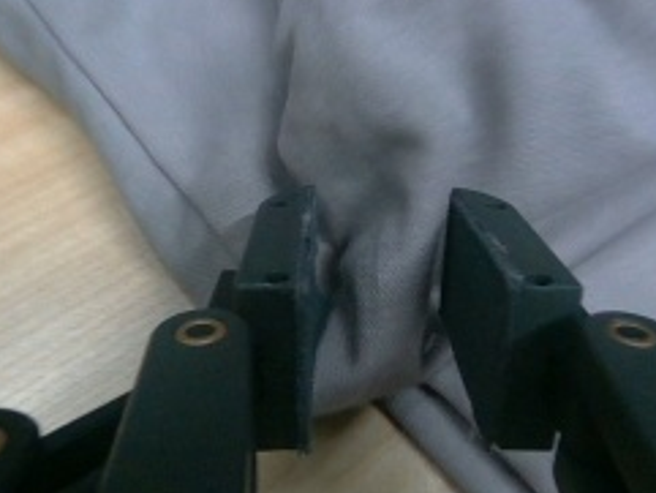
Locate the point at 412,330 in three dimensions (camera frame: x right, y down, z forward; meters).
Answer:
(0.013, 0.013, 0.092)

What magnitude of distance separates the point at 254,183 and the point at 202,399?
0.162 feet

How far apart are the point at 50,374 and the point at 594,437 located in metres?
0.095

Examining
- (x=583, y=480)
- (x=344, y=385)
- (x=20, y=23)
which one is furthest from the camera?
(x=20, y=23)

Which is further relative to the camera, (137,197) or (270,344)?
(137,197)

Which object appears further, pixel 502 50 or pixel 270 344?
pixel 502 50

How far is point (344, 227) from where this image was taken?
3.81 inches

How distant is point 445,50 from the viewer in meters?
0.100

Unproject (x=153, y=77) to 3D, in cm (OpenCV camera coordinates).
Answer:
(-3.5, -3.4, 11.7)

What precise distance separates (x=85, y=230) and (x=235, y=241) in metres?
0.044

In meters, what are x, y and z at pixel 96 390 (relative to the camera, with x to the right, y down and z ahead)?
(-0.044, 0.027, 0.113)

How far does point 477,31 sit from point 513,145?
0.85 inches

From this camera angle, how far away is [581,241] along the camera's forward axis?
10.1 cm

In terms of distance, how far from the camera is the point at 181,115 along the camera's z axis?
0.371ft

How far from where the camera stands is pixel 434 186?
0.095 m

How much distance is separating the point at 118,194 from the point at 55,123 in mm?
26

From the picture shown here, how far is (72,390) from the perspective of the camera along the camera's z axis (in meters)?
0.112

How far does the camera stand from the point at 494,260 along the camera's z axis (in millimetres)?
76

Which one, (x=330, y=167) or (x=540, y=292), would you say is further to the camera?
(x=330, y=167)

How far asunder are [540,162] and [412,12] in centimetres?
3.4

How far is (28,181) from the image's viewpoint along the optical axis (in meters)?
0.129

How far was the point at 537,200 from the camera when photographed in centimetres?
9.8

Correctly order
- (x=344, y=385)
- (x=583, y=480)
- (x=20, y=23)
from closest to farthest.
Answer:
1. (x=583, y=480)
2. (x=344, y=385)
3. (x=20, y=23)
